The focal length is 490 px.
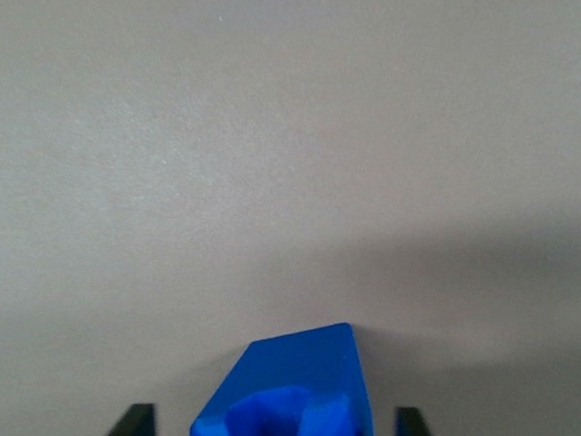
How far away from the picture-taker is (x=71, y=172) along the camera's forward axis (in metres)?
0.222

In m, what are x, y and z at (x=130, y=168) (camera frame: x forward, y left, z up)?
(0.218, 0.069, 0.021)

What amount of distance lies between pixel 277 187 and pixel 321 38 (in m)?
0.064

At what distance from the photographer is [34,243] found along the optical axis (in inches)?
8.85

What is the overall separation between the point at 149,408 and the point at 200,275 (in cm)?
8.2

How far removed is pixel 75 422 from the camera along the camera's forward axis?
0.733 feet

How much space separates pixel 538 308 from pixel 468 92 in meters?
0.093

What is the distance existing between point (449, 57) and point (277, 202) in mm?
92

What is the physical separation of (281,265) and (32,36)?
0.149 metres

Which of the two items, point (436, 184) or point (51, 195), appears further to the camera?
point (51, 195)

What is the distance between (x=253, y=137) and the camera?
0.691 feet

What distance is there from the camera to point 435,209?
20.1cm

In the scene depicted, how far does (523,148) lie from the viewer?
19.5 cm

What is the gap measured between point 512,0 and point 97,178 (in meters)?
0.189

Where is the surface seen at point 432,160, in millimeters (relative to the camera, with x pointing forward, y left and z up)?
(200, -59, 23)

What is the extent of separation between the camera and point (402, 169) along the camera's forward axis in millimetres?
202

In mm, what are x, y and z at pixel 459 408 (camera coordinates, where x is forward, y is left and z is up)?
(200, -72, -81)

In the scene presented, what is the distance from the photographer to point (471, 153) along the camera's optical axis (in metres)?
0.198

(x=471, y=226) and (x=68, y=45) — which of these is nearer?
(x=471, y=226)

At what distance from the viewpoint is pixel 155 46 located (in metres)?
0.216
